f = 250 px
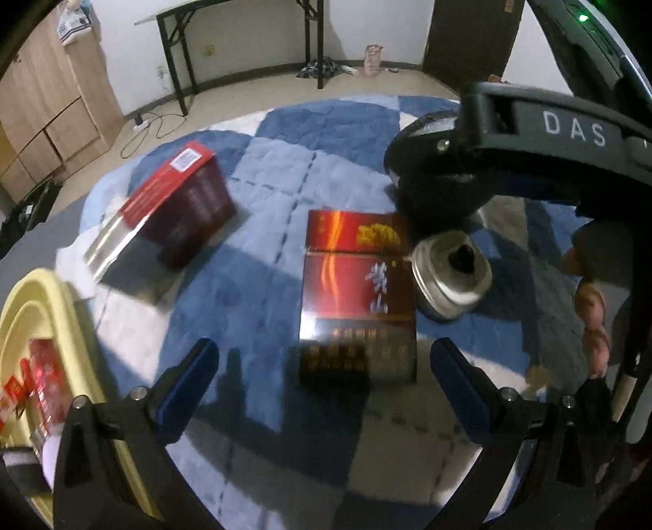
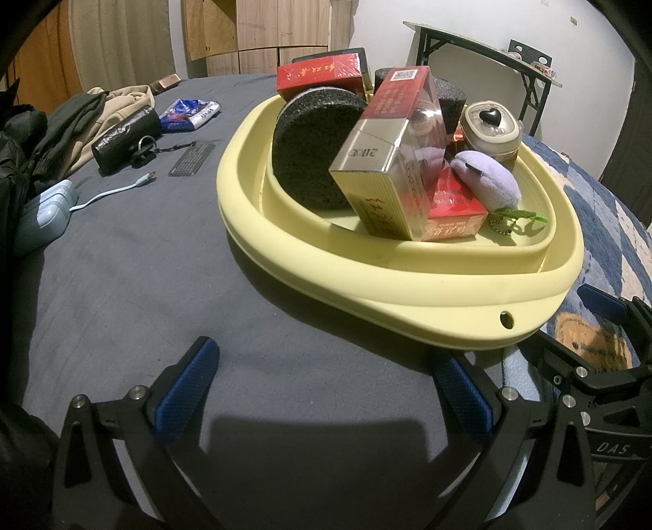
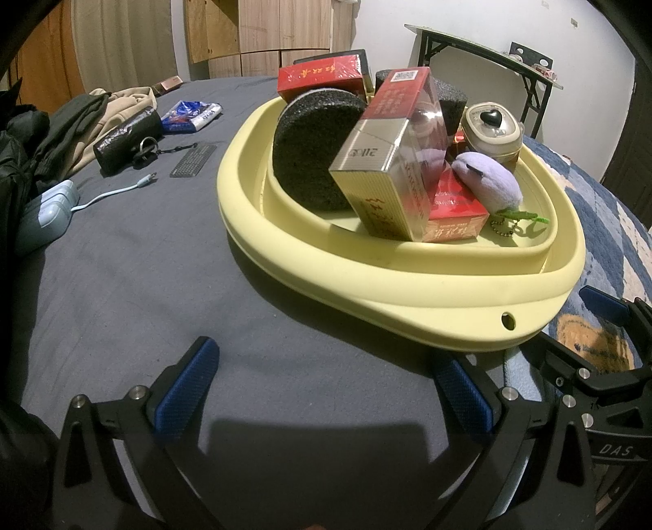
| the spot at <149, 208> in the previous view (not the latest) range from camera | 6.1 inches |
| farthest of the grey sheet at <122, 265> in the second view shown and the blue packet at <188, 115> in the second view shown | The blue packet |
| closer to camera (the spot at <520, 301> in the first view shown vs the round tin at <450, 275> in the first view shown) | The round tin at <450, 275> in the first view shown |
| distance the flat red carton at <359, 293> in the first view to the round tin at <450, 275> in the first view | 1.8 inches |
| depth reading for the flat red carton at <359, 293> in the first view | 4.4 inches |
